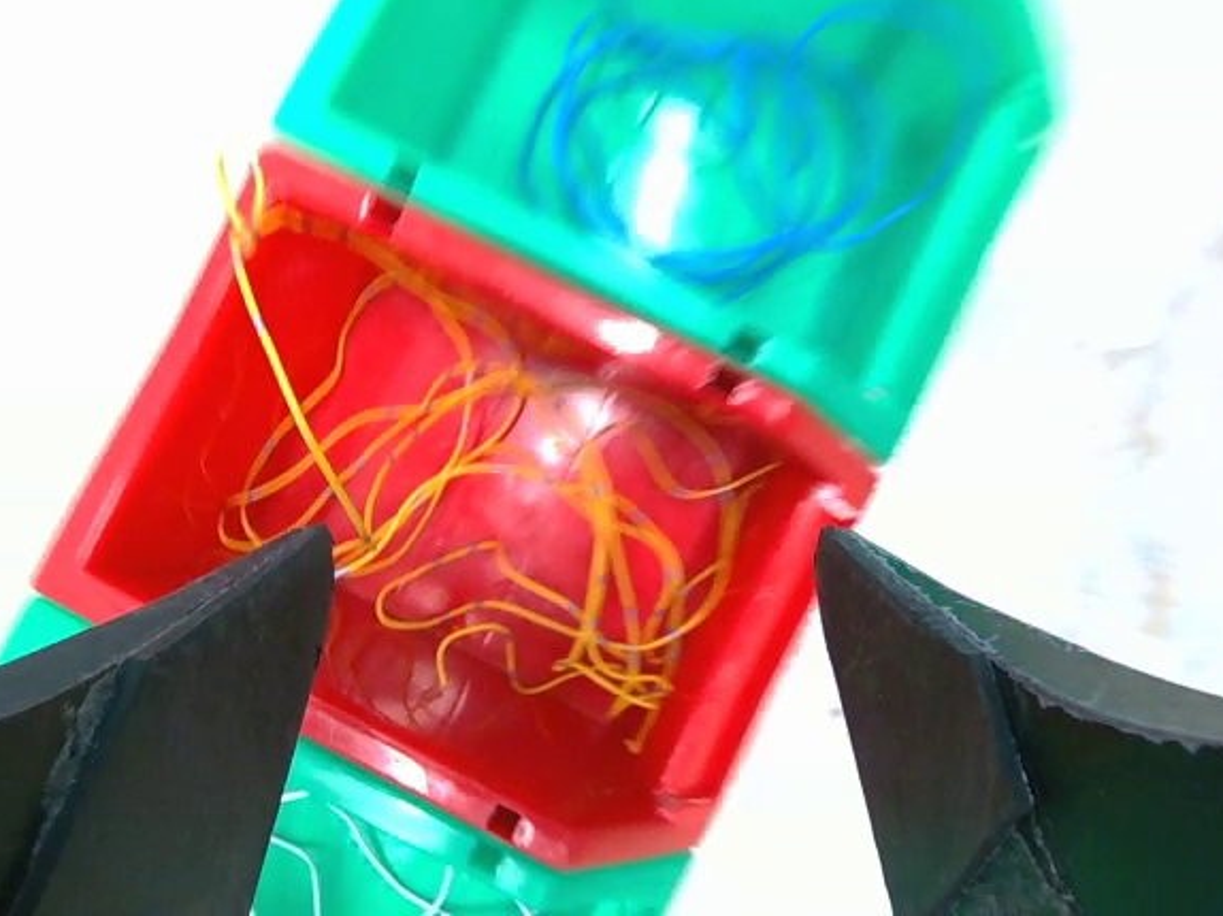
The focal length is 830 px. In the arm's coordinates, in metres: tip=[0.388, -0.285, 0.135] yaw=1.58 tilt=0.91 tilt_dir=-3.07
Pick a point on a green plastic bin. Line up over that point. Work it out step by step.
Green plastic bin: pixel (429, 69)
Where the gripper would land: (610, 514)
Gap right in the image ≈ -0.049 m
Gap up in the image ≈ 0.125 m
Image right, in the arm's axes = (cos(yaw), sin(yaw)) = (cos(1.58), sin(1.58)) = (-0.009, 1.000)
Image up, in the arm's axes = (-sin(yaw), cos(yaw)) = (-1.000, -0.009)
Move = gap right × image right + gap up × image up = -0.049 × (-0.009, 1.000) + 0.125 × (-1.000, -0.009) = (-0.125, -0.050) m
New position = tip + move = (0.388, -0.285) + (-0.125, -0.050) = (0.263, -0.335) m
Length of the move = √((-0.125)² + (-0.050)²) = 0.135 m
Lined up before the move (within 0.02 m)? 0.135 ≥ 0.02, so no
